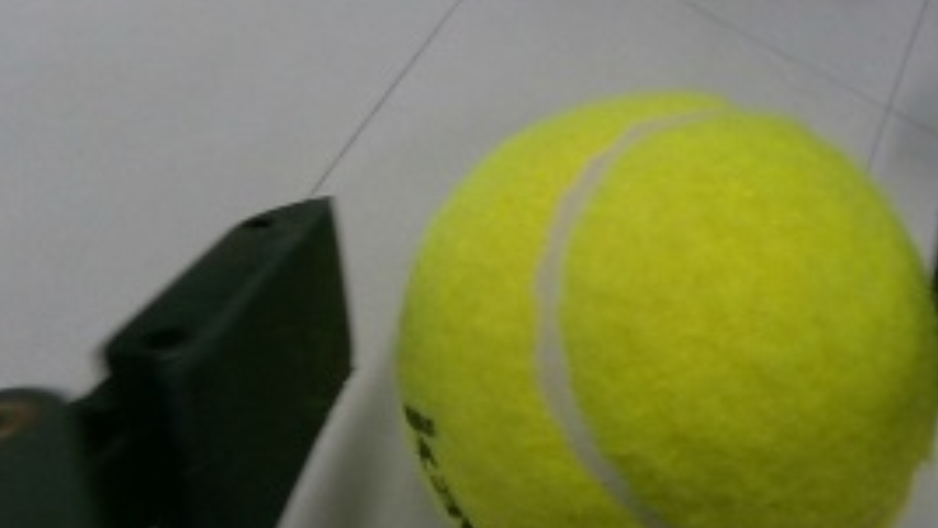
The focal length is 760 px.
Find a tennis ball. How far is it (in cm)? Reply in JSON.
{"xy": [670, 365], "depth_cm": 6.3}
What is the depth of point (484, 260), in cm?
7.0
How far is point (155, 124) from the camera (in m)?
0.13
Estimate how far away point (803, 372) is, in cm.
6.4
